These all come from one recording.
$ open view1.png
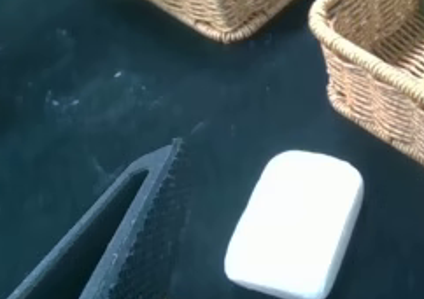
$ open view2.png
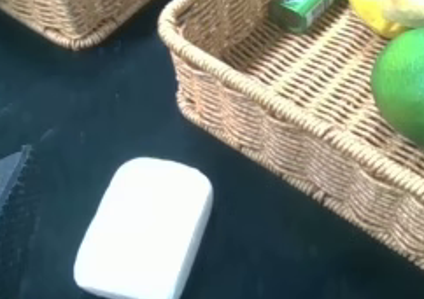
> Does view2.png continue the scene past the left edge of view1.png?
No
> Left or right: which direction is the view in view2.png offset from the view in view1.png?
Right
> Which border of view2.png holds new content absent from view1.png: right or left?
Right
